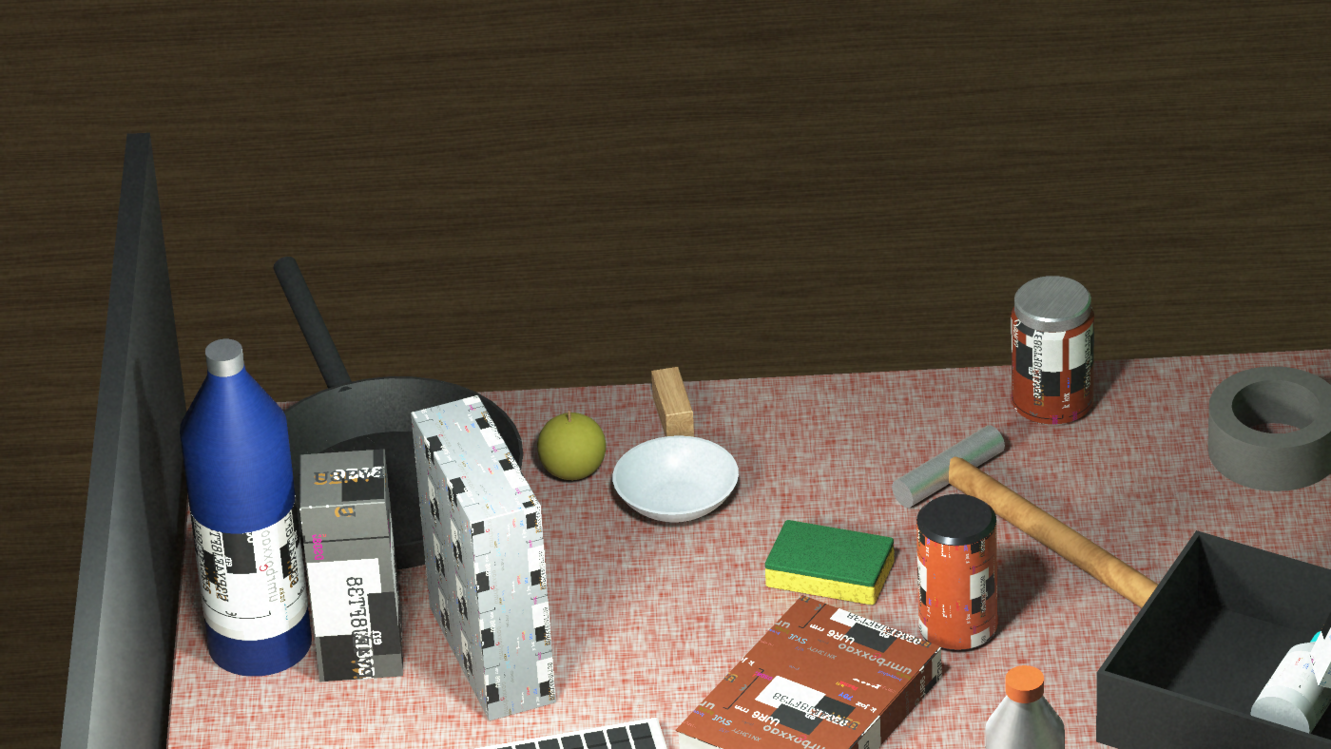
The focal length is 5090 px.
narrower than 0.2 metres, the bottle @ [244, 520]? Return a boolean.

true

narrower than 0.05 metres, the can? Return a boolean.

false

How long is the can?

0.13 metres

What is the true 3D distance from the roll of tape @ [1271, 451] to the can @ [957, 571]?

0.35 metres

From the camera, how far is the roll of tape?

4.38 metres

